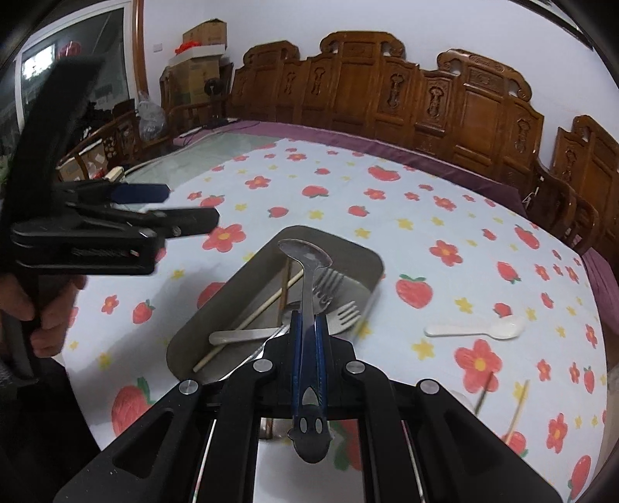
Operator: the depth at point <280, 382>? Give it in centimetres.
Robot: 7.5
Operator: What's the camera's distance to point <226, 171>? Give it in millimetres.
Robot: 533
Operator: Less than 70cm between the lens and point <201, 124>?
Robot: no
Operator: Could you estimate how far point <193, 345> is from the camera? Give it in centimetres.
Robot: 19.1
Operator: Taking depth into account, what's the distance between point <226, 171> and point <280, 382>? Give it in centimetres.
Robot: 56.0
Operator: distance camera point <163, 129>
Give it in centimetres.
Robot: 135.5
